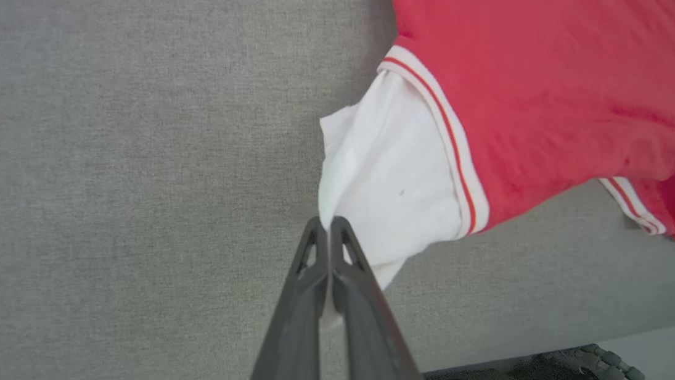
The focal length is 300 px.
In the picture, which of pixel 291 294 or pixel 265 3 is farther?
pixel 265 3

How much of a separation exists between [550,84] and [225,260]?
235 millimetres

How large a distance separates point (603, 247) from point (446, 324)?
0.460ft

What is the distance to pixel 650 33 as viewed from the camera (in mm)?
220

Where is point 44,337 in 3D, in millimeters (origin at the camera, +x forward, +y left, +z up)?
(162, 167, -84)

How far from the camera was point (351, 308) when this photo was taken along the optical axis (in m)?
0.070

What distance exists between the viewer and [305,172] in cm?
19.1

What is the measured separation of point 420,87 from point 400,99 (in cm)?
1.5

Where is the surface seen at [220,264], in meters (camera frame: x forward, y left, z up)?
(0.181, 0.070, -0.045)

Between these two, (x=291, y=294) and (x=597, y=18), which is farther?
(x=597, y=18)

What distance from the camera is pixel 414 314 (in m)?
0.201

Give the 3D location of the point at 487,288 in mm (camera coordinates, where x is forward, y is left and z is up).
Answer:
(211, -103, -68)

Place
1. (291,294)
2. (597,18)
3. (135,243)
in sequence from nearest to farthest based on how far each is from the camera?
(291,294)
(135,243)
(597,18)

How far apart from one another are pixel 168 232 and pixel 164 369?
79 mm

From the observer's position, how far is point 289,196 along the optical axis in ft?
0.620

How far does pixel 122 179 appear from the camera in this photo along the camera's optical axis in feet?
0.565

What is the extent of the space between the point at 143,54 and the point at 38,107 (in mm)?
69

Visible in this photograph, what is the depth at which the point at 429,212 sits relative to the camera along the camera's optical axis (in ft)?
0.529

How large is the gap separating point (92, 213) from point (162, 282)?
0.057 metres

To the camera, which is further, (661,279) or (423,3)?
(661,279)

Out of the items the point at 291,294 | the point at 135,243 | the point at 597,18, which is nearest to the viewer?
the point at 291,294

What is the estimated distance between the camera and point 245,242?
0.602 ft

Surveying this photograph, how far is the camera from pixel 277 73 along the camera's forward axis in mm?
192
